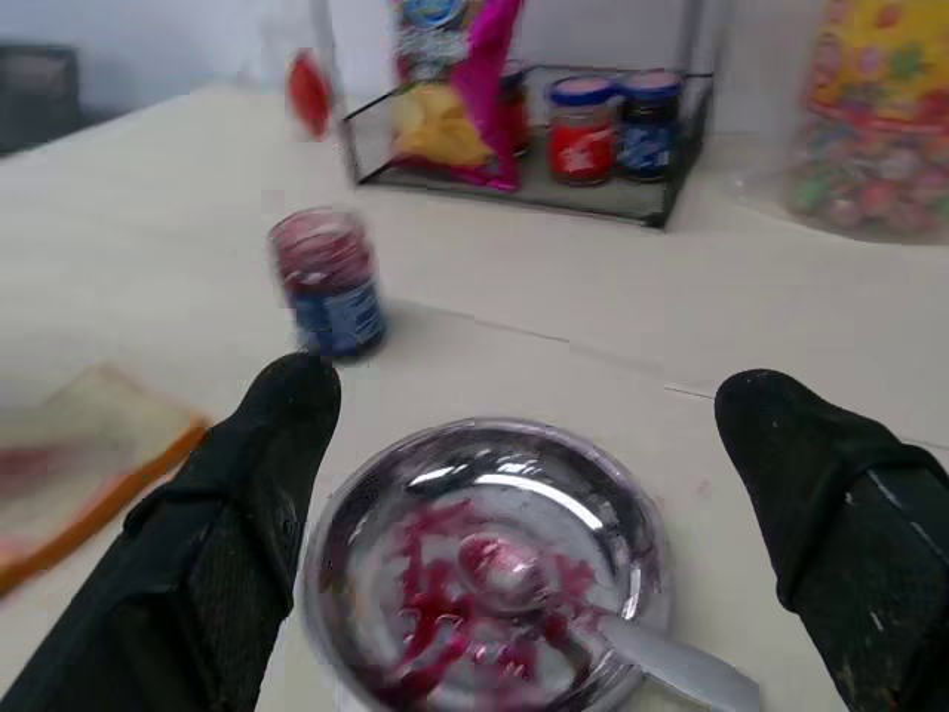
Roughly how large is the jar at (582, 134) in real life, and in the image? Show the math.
Actual size: about 8.9 cm
Opposite edges: (582, 77), (582, 184)
Size in pixels = 184 - 77 = 107 px
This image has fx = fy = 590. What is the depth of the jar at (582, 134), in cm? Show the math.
Distance = focal length * actual size / size in pixels = 590 * 8.9 / 107 = 49.1 cm
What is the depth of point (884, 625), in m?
0.063
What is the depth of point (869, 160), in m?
0.400
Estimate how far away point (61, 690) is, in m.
0.052
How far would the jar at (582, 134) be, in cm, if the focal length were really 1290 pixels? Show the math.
Distance = focal length * actual size / size in pixels = 1290 * 8.9 / 107 = 107.3 cm
